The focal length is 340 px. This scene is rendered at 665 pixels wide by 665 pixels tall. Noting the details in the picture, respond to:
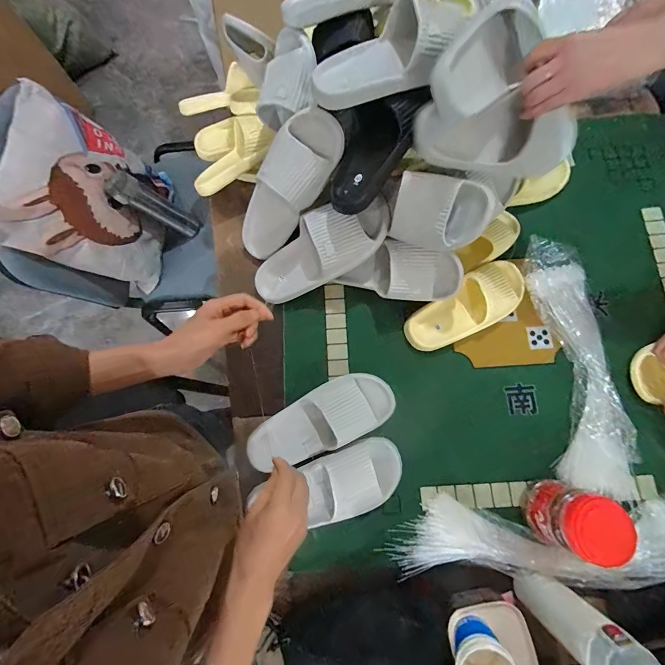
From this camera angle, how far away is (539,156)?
53.7 cm

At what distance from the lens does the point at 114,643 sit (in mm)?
217

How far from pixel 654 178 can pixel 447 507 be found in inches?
32.79

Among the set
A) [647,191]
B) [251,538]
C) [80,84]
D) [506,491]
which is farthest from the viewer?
[80,84]

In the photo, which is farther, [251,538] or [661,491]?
[661,491]

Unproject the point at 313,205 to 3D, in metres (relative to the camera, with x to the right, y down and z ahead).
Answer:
(-0.034, -0.228, 0.615)

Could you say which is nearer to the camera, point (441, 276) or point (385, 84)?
point (385, 84)

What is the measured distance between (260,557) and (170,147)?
3.763 ft

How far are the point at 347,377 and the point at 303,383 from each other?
0.093 meters

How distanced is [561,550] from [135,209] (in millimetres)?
1134

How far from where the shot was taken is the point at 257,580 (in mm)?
356

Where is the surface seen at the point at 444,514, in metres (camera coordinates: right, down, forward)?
(0.189, 0.306, 0.577)

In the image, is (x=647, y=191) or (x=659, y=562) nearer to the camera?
(x=659, y=562)

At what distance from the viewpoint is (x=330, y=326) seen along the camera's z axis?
684 mm

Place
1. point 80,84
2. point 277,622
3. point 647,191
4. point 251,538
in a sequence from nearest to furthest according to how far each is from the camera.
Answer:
point 251,538, point 277,622, point 647,191, point 80,84

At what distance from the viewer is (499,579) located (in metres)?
0.551

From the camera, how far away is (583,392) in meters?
0.608

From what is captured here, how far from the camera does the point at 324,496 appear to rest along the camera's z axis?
0.582 meters

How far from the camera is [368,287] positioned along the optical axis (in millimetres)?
667

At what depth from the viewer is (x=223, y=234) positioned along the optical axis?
0.733 metres

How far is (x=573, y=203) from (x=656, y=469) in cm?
61.1

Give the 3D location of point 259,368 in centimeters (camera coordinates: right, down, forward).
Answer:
(-14.3, 7.0, 66.6)

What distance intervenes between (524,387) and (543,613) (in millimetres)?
339
